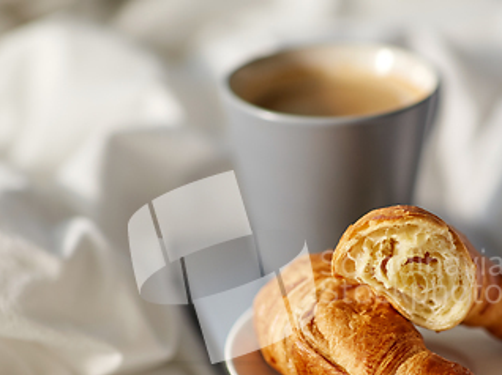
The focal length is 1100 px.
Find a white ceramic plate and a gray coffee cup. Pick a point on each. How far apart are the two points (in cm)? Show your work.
White ceramic plate: pixel (460, 344), depth ≈ 52.4 cm
Gray coffee cup: pixel (324, 150), depth ≈ 55.9 cm
Gap in the image plane ≈ 11.5 cm
Depth gap = 55.9 − 52.4 = 3.5 cm
Straight-line distance = √(gap in the image plane² + depth gap²) = √(11.5² + 3.5²) = 12.0 cm
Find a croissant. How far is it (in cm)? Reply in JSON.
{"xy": [365, 353], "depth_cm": 45.3}
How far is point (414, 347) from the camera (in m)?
0.458
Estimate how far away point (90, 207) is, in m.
0.607
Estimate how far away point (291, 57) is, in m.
0.628
